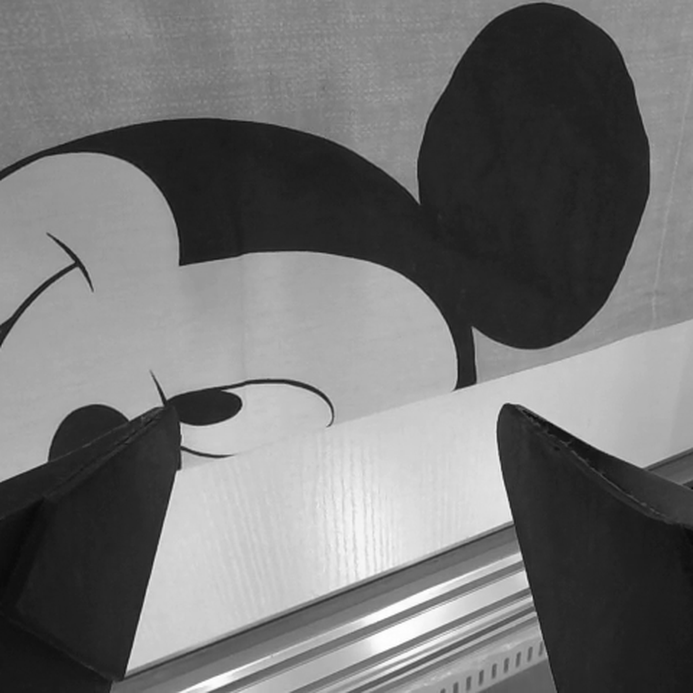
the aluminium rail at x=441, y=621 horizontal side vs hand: right
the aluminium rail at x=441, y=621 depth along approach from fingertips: 2.1 cm
